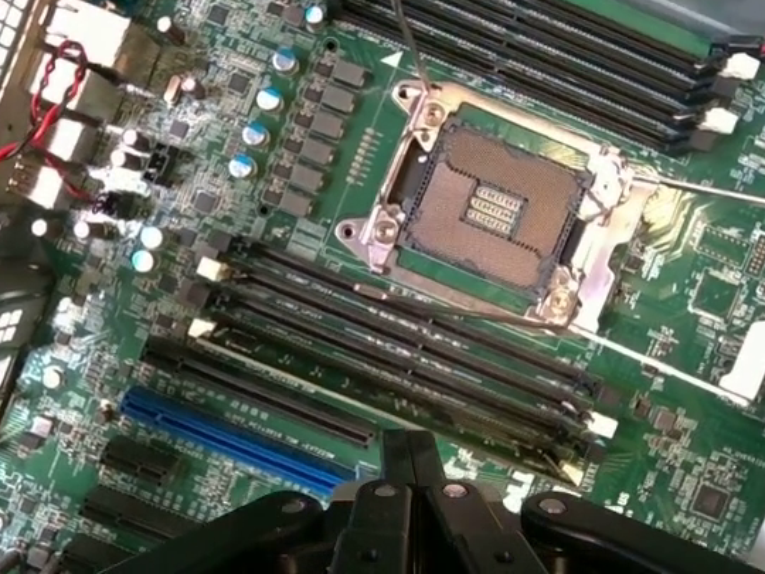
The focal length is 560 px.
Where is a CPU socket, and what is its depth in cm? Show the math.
Pixel: (531, 223)
Endpoints: (389, 167), (610, 258)
Apparent size = √((610 − 389)² + (258 − 167)²) = 239 px
Real size ≈ 8.6 cm
Distance from the camera = focal length × real size ÷ apparent size = 560 × 8.6 ÷ 239 = 20.2 cm
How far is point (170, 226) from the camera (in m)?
0.21
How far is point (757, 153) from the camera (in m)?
0.21
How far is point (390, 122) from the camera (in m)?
0.21
